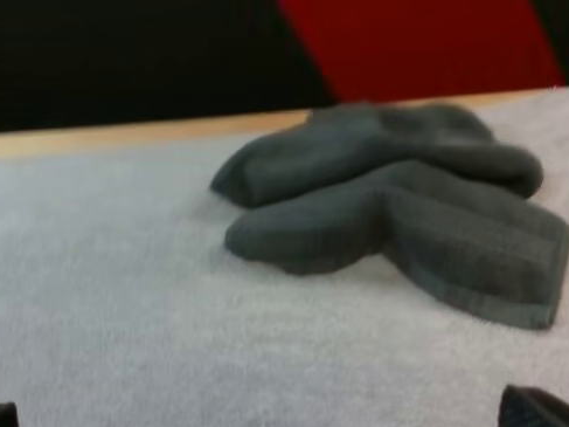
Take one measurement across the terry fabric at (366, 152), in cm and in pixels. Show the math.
Physical span ≈ 24.0 cm
Endpoints: (232, 157), (520, 147)
Apparent span = √((520 - 232)² + (157 - 147)²) = 288 px
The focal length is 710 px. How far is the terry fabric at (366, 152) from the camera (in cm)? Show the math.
Depth = focal length × physical span / apparent span = 710 × 24.0 / 288 = 59.2 cm
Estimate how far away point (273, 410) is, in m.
0.505
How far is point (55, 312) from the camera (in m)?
0.623
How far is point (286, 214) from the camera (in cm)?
58.8
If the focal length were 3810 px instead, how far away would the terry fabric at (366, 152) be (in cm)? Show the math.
Depth = focal length × physical span / apparent span = 3810 × 24.0 / 288 = 317.5 cm
